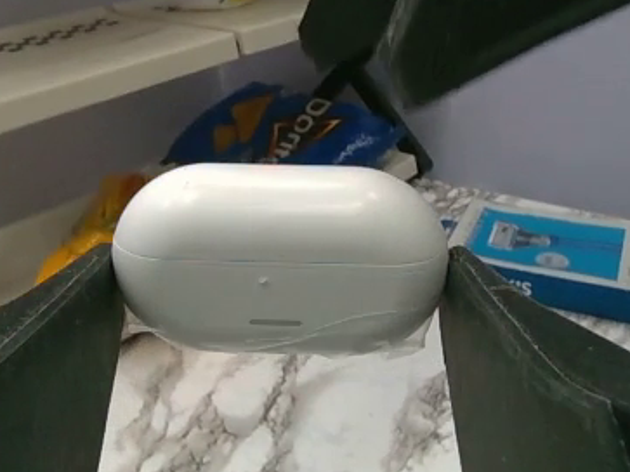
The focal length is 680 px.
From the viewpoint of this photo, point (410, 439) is 48 cm away.
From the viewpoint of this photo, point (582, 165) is 76 cm away.
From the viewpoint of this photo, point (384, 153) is 74 cm away.
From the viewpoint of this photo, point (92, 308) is 13 cm away.
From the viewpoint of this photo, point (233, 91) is 92 cm away.
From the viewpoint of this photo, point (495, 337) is 10 cm away.
